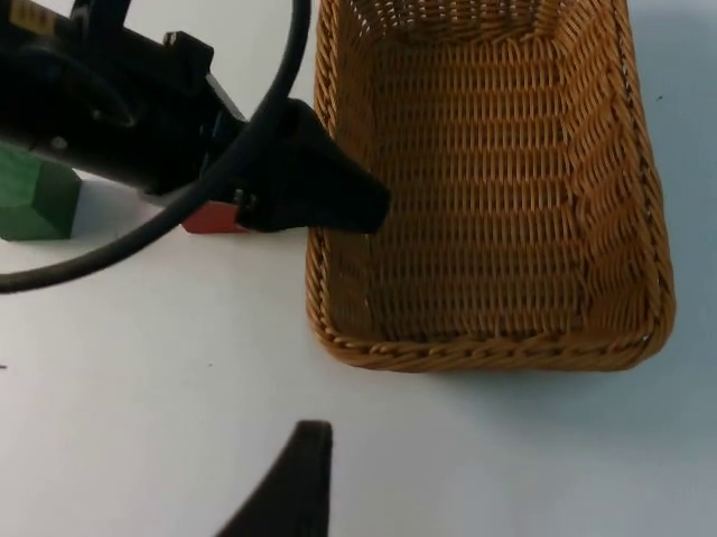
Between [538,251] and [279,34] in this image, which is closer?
[538,251]

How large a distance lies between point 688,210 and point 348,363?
0.834 ft

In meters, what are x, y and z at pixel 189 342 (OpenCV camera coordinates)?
(-0.111, 0.036, 0.451)

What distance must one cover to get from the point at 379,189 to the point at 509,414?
0.177 meters

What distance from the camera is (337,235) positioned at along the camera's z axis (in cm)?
41.2

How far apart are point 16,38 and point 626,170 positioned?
12.68 inches

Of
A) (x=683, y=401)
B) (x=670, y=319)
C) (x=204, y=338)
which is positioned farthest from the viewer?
(x=204, y=338)

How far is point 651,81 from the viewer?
49.4 cm

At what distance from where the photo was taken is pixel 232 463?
0.418 meters

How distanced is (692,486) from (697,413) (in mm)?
42

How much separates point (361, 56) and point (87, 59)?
0.269 meters

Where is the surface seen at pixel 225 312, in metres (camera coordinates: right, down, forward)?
(-0.088, 0.017, 0.457)

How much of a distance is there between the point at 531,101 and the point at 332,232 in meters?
0.190

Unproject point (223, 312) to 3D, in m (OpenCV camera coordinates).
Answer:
(-0.090, 0.017, 0.457)

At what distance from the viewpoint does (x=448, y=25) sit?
0.507 meters

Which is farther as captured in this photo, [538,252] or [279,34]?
[279,34]

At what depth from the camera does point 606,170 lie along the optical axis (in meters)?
0.426

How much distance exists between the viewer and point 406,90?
1.644 feet

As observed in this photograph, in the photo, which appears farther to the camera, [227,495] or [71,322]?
[71,322]

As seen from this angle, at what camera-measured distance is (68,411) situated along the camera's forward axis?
441 mm

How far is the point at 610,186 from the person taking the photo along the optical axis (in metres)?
0.417

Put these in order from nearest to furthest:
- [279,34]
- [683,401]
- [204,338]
[683,401] → [204,338] → [279,34]

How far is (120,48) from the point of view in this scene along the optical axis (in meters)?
0.270
